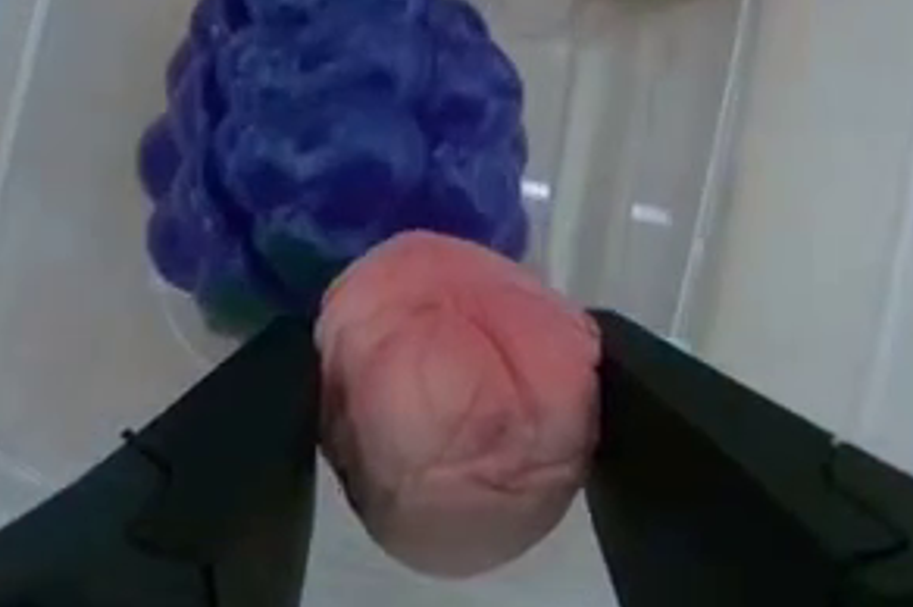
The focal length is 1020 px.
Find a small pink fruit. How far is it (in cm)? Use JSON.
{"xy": [458, 361], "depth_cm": 9.0}
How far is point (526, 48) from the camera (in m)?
0.159
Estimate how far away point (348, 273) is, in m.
0.098
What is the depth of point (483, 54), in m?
0.121
